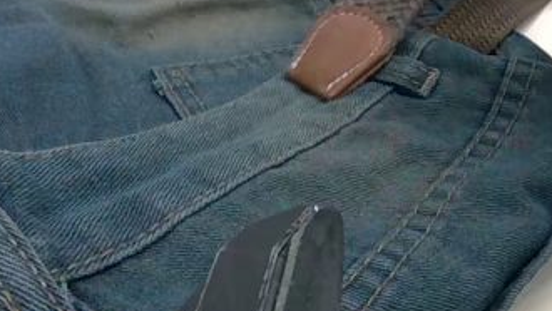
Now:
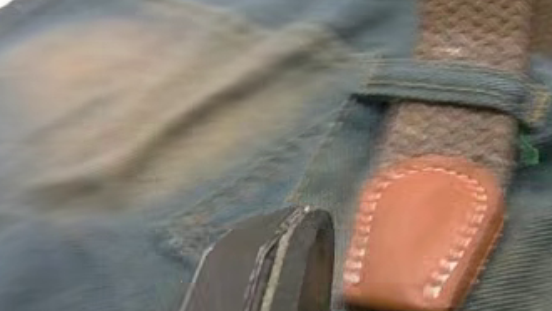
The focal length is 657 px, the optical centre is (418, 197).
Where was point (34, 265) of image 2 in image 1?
[49, 55]
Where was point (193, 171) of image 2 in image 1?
[187, 42]
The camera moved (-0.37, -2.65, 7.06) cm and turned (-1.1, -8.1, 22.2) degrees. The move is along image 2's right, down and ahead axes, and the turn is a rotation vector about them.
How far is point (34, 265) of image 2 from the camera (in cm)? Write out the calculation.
Same point in image 1: (49, 55)
Lens distortion: small
Without the rotation = (49, 55) rotated by (1.1, 8.1, -22.2) degrees = (134, 176)
Shift in x = 134 - 34 = 100 px
Pixels from centre = 134 - 418 = -284 px
Depth = (focal length * move right - pixels from centre * move ahead) / shift = (657 * (-0.37) - (-284) * 7.06) / 100 = (-243.09 - (-2005.04)) / 100 = 1761.95 / 100 = 17.6 cm
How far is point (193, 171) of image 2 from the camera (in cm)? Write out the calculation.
Same point in image 1: (187, 42)
Lens distortion: small
Without the rotation = (187, 42) rotated by (1.1, 8.1, -22.2) degrees = (243, 114)
Shift in y = 114 - 171 = -57 px
Pixels from centre = 114 - 197 = -83 px
Depth = (focal length * move down - pixels from centre * move ahead) / shift = (657 * (-2.65) - (-83) * 7.06) / (-57) = (-1741.05 - (-585.98)) / (-57) = -1155.07 / (-57) = 20.3 cm
